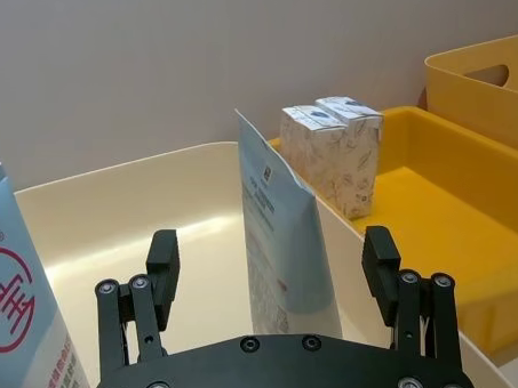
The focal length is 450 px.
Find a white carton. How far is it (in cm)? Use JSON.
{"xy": [357, 162], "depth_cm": 38.4}
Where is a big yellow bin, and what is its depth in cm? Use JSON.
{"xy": [487, 89], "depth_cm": 37.5}
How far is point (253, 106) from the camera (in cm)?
42.5
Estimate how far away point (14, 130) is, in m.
0.358
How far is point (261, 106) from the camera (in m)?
0.428
